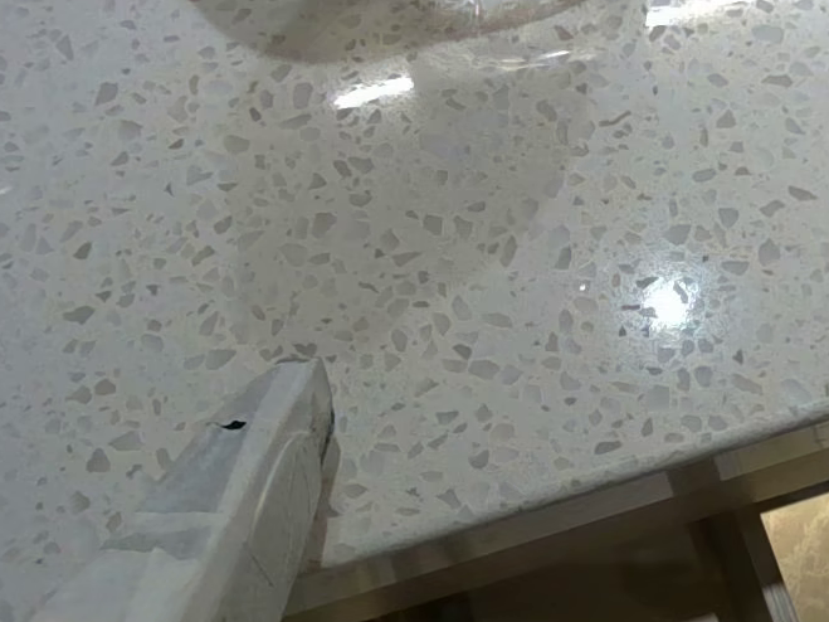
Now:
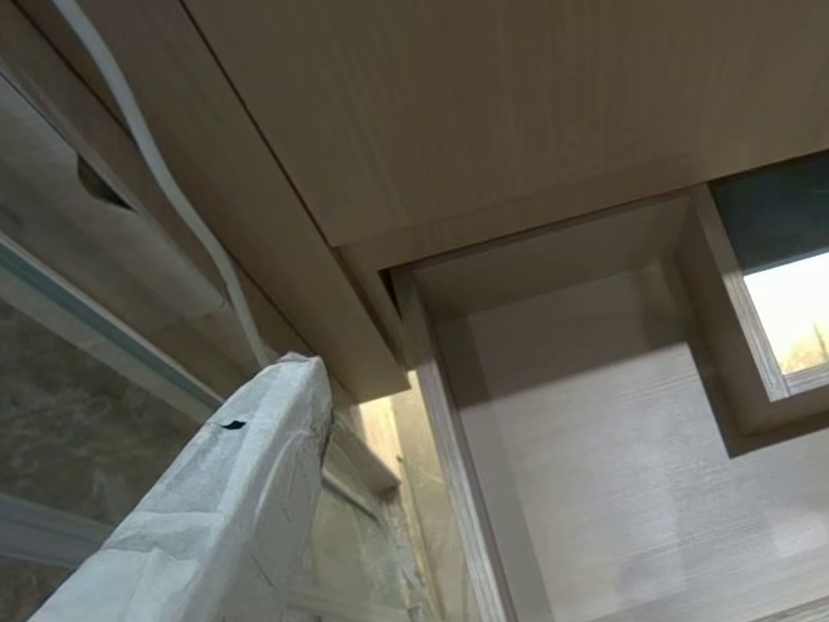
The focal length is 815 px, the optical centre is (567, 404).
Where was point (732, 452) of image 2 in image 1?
out of view
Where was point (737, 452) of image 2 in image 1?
out of view
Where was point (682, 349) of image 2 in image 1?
out of view
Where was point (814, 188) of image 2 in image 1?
out of view
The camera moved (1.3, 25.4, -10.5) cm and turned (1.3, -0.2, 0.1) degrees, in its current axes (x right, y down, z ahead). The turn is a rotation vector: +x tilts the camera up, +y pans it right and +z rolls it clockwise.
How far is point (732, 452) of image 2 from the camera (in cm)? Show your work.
In image 1: out of view, so can't triangulate
Depth by eye ≈ 75.8 cm
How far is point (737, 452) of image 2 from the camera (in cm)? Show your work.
In image 1: out of view, so can't triangulate
Depth by eye ≈ 75.8 cm
